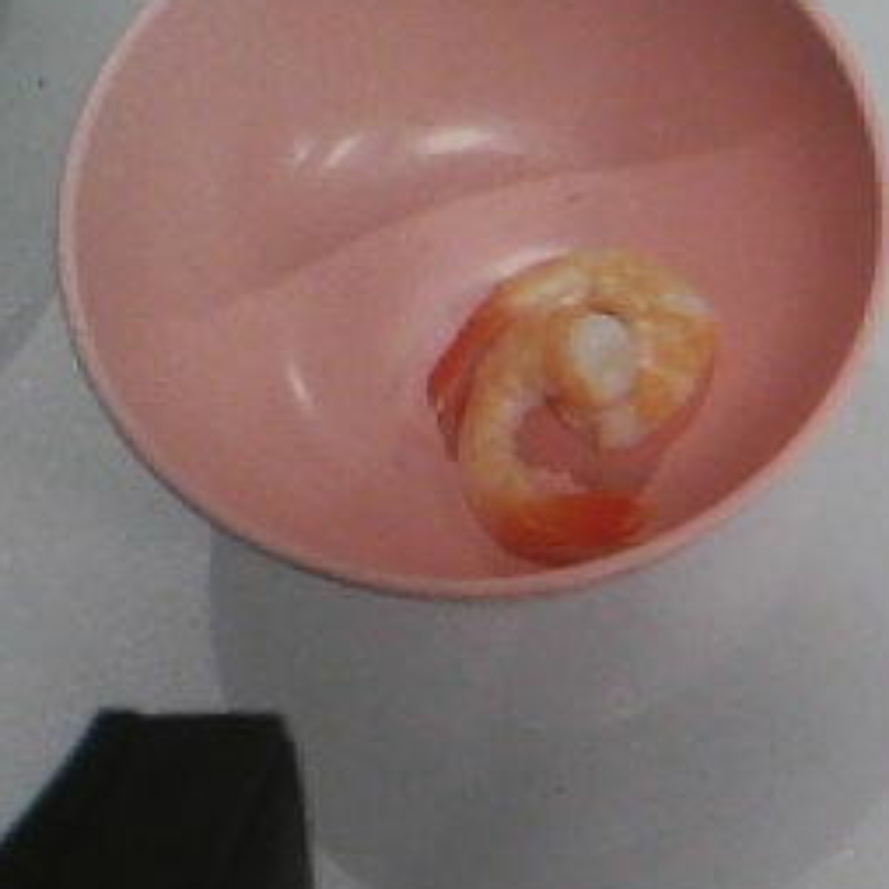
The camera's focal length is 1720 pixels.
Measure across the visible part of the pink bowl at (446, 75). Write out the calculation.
Real size ≈ 13.4 cm
Edge pixels: (61, 229), (887, 229)
Apparent size = 887 − 61 = 826 px
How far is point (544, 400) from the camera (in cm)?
30.8
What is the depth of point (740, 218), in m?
0.326
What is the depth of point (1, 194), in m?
0.346
